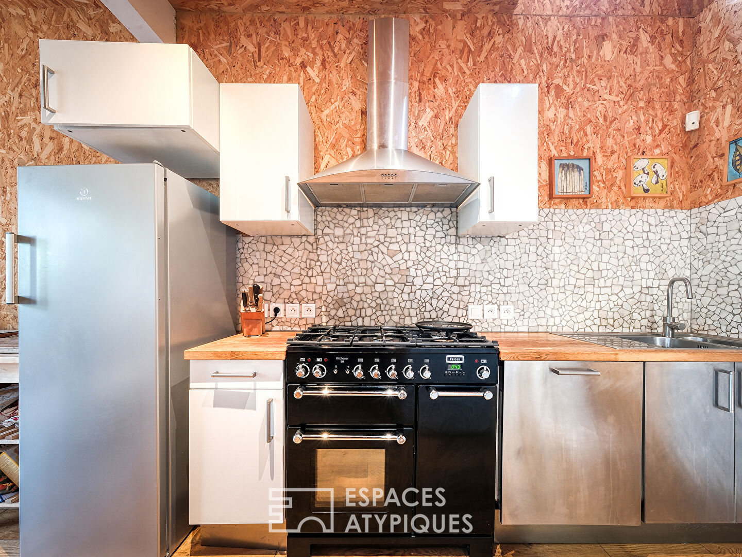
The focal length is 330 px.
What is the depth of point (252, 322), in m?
2.008
